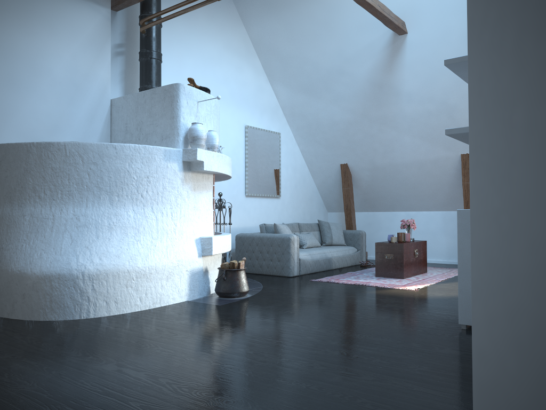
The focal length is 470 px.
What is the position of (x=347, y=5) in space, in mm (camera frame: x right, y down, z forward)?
(1094, -2929, 6954)

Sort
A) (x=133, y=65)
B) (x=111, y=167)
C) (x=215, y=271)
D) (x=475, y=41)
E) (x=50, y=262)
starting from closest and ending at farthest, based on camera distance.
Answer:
(x=475, y=41)
(x=50, y=262)
(x=111, y=167)
(x=215, y=271)
(x=133, y=65)

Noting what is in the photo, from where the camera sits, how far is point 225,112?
300 inches

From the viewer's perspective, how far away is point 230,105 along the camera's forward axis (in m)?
7.72

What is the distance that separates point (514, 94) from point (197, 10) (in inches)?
257

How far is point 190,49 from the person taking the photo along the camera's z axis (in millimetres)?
7043

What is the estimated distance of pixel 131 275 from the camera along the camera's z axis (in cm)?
435

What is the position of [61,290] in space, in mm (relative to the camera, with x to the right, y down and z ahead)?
(-1800, 724, 4026)

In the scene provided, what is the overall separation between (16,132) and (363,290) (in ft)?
13.6

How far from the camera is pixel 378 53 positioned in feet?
23.7

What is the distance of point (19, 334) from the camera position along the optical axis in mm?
3530

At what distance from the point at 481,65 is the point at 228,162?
4.21 metres

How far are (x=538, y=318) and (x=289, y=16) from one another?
7000 millimetres

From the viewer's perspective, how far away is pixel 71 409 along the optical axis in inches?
85.0

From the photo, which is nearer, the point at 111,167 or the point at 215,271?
the point at 111,167

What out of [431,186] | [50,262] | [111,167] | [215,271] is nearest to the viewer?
[50,262]

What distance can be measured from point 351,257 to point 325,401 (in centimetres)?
608

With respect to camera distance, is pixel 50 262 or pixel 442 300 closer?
pixel 50 262

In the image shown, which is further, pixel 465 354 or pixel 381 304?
pixel 381 304

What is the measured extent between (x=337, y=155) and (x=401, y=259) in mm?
2974

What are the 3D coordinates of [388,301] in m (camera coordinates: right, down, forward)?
(1.17, 0.98, 4.81)

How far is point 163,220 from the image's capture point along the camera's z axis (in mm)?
4794

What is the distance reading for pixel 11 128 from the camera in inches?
190
